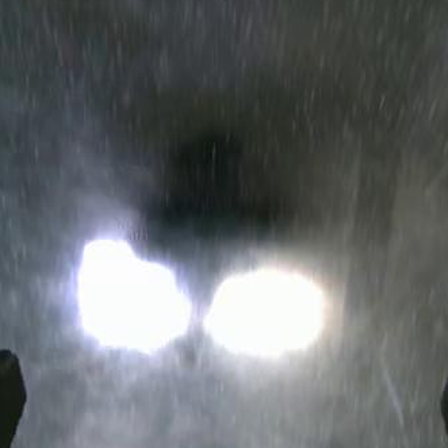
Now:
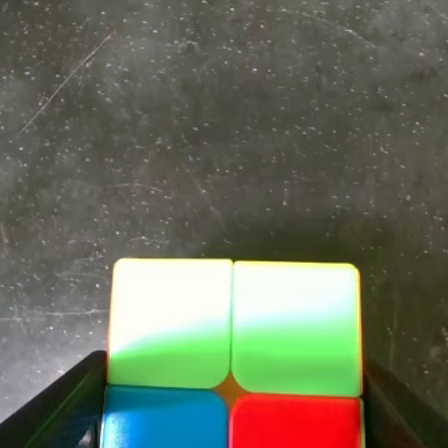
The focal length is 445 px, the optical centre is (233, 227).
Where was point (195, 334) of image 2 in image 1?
out of view
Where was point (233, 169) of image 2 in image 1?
out of view
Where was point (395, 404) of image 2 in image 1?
on the gripper
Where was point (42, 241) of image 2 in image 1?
out of view
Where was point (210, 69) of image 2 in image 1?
out of view
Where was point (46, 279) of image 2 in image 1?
out of view
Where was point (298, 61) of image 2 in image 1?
out of view
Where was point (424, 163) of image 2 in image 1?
out of view
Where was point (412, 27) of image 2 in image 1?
out of view
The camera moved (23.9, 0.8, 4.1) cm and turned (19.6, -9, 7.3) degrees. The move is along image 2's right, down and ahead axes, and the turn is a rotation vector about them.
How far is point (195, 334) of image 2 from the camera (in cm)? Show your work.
In image 1: out of view, so can't triangulate
Estimated depth ≈ 8.5 cm
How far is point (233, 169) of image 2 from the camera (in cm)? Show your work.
In image 1: out of view, so can't triangulate
Estimated depth ≈ 14.6 cm
